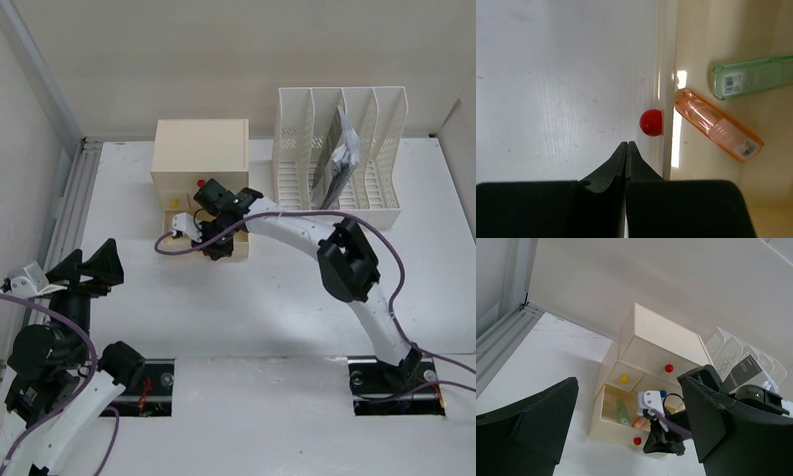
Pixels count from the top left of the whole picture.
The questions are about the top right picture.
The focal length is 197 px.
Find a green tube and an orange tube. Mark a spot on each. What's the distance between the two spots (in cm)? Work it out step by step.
Green tube: pixel (753, 77), depth ≈ 15.8 cm
Orange tube: pixel (718, 126), depth ≈ 17.2 cm
Offset across the image ≈ 4.7 cm
Depth offset = 17.2 - 15.8 = 1.4 cm
Distance = √(offset across the image² + depth offset²) = √(4.7² + 1.4²) = 4.9 cm
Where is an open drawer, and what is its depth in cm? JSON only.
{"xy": [709, 40], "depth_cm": 15.2}
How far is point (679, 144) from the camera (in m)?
0.18
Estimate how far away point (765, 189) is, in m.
0.20
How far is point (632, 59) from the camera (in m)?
0.16
